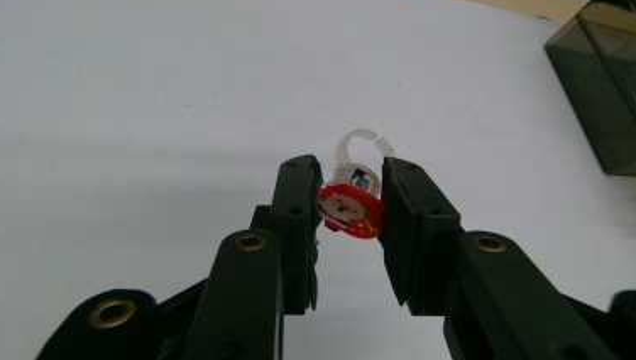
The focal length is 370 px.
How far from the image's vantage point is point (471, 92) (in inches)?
10.67

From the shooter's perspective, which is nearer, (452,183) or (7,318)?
(7,318)

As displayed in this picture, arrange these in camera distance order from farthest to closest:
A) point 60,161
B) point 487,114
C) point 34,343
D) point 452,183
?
point 487,114, point 452,183, point 60,161, point 34,343

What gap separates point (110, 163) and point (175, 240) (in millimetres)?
49

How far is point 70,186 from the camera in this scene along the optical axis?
16.2 centimetres

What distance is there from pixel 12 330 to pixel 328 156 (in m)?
0.155

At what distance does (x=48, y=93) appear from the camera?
17.9cm

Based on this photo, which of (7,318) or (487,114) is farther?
(487,114)

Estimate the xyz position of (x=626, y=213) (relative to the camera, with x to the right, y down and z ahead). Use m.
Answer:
(0.223, 0.024, 0.259)

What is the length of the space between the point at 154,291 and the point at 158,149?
0.069 meters

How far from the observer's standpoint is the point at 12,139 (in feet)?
0.540

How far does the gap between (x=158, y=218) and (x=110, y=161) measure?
0.036 meters

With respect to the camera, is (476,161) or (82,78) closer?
(82,78)

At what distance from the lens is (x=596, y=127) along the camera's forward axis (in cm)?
28.0

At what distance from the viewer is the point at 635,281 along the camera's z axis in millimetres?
232

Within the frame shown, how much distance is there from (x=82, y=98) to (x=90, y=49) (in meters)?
0.033

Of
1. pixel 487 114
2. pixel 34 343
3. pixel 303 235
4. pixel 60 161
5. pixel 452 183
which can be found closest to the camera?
pixel 303 235

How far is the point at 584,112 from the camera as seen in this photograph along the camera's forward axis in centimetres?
28.9

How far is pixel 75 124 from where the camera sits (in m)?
0.176

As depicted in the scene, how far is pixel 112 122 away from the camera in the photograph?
0.181 meters

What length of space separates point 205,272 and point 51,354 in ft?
0.379

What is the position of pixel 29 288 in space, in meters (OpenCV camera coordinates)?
(-0.111, 0.042, 0.141)

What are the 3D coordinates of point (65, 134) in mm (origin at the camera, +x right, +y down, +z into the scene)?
(-118, -21, 172)
